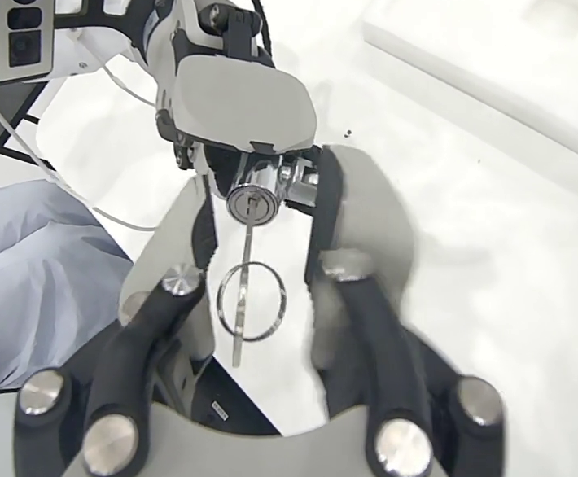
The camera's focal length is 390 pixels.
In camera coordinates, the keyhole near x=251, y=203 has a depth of 0.148 meters.
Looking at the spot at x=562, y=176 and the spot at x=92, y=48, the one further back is the spot at x=562, y=176.
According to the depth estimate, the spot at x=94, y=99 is 0.555 meters from the camera.
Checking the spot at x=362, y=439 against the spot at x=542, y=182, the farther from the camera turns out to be the spot at x=542, y=182.
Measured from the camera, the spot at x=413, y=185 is 0.401 meters away.
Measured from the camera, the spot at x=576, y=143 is 0.332 meters away.
